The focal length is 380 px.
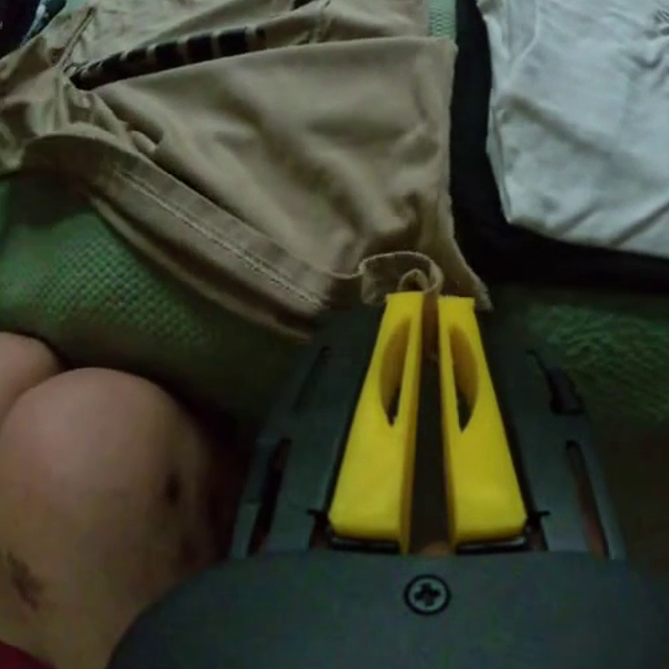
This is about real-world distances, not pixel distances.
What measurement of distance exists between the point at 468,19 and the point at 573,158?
0.166 meters

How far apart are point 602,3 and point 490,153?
0.233 meters

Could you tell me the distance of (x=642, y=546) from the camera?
0.514 meters

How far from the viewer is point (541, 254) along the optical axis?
6.72 inches

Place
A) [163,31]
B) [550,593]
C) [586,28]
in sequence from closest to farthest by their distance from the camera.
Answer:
[550,593], [586,28], [163,31]

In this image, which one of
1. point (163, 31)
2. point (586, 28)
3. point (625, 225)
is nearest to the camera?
point (625, 225)

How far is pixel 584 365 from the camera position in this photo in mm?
186

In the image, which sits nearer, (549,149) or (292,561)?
(292,561)

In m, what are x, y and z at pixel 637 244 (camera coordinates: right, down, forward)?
(0.169, -0.051, 0.160)

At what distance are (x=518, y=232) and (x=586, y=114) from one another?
0.335 ft

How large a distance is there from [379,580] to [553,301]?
0.184 m

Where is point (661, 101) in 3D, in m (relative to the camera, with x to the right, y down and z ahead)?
(0.230, -0.177, 0.168)

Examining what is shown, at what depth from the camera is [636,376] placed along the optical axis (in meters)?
0.182

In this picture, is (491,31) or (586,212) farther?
(491,31)

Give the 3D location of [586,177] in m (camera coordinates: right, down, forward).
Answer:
(0.138, -0.090, 0.165)

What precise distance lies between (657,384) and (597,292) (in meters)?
0.086

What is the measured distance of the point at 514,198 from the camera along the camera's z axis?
165 millimetres

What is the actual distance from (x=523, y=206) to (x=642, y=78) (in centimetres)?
18.3

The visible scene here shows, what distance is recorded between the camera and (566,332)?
183mm

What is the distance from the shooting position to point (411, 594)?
0.047m

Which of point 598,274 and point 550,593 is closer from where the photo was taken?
point 550,593

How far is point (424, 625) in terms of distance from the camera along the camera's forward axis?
4.2 cm

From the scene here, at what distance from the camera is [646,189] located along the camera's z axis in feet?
0.521
